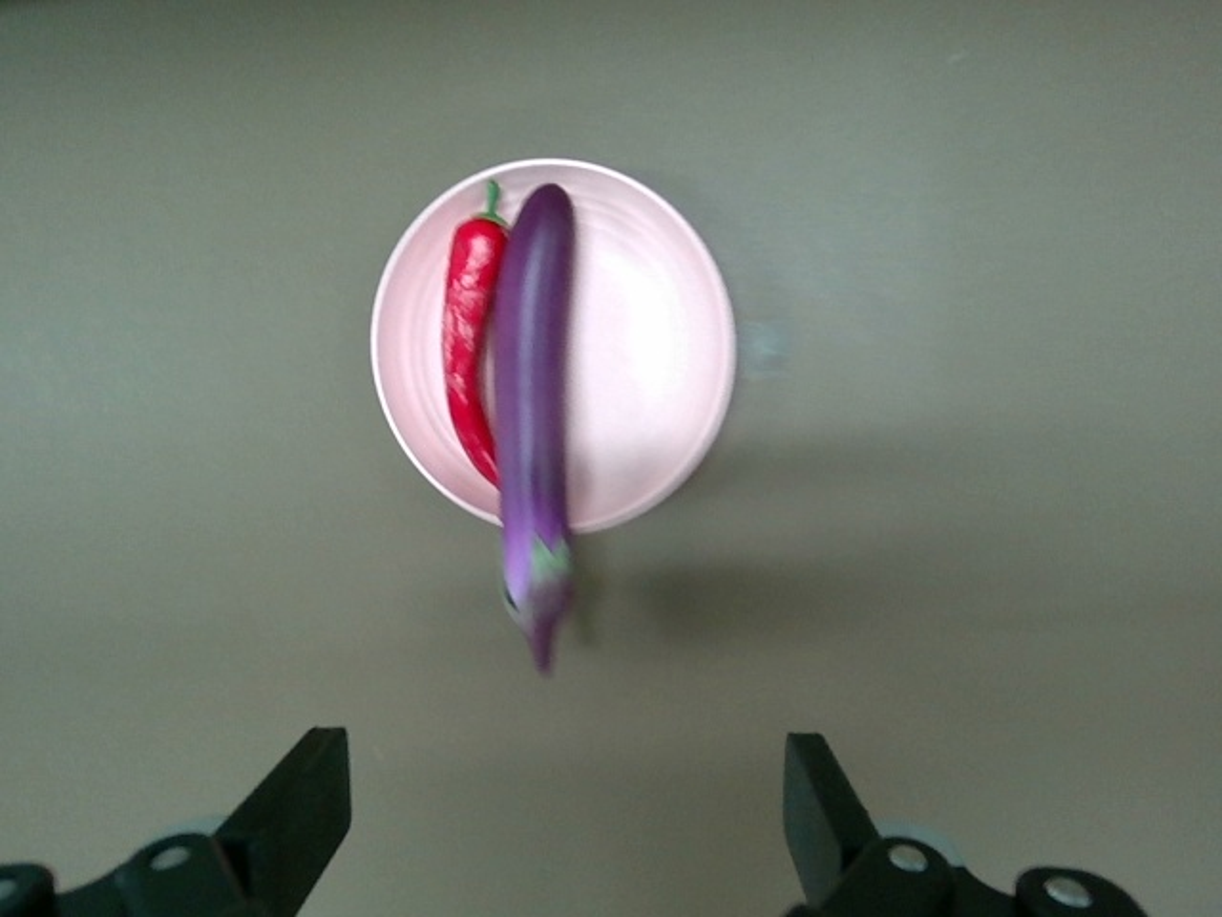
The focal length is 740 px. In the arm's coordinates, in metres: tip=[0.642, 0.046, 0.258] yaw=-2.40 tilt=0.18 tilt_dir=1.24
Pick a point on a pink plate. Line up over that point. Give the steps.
Pink plate: pixel (652, 339)
Spot straight below the gripper: (671, 496)
Error right in the image ≈ -0.009 m
Error up in the image ≈ 0.087 m
Image right, in the arm's axes = (cos(yaw), sin(yaw)) = (cos(-2.40), sin(-2.40)) = (-0.737, -0.675)
Image up, in the arm's axes = (-sin(yaw), cos(yaw)) = (0.675, -0.737)
Move = error right × image right + error up × image up = -0.009 × (-0.737, -0.675) + 0.087 × (0.675, -0.737) = (0.065, -0.058) m
Goal = tip + move = (0.642, 0.046) + (0.065, -0.058) = (0.707, -0.012) m
Distance to move = √(0.065² + (-0.058)²) = 0.087 m
Lined up before moving (within 0.02 m)? 0.087 ≥ 0.02, so no
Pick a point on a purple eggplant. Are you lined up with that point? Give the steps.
Purple eggplant: pixel (537, 268)
Spot straight below the gripper: (671, 496)
Error right in the image ≈ -0.064 m
Error up in the image ≈ 0.125 m
Image right, in the arm's axes = (cos(yaw), sin(yaw)) = (cos(-2.40), sin(-2.40)) = (-0.737, -0.675)
Image up, in the arm's axes = (-sin(yaw), cos(yaw)) = (0.675, -0.737)
Move = error right × image right + error up × image up = -0.064 × (-0.737, -0.675) + 0.125 × (0.675, -0.737) = (0.132, -0.049) m
Goal = tip + move = (0.642, 0.046) + (0.132, -0.049) = (0.774, -0.003) m
Distance to move = √(0.132² + (-0.049)²) = 0.141 m
Lined up (within 0.02 m)? 0.141 ≥ 0.02, so no
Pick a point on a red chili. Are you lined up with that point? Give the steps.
Red chili: pixel (478, 247)
Spot straight below the gripper: (671, 496)
Error right in the image ≈ -0.099 m
Error up in the image ≈ 0.137 m
Image right, in the arm's axes = (cos(yaw), sin(yaw)) = (cos(-2.40), sin(-2.40)) = (-0.737, -0.675)
Image up, in the arm's axes = (-sin(yaw), cos(yaw)) = (0.675, -0.737)
Move = error right × image right + error up × image up = -0.099 × (-0.737, -0.675) + 0.137 × (0.675, -0.737) = (0.165, -0.034) m
Goal = tip + move = (0.642, 0.046) + (0.165, -0.034) = (0.807, 0.012) m
Distance to move = √(0.165² + (-0.034)²) = 0.168 m
Lined up (within 0.02 m)? 0.168 ≥ 0.02, so no
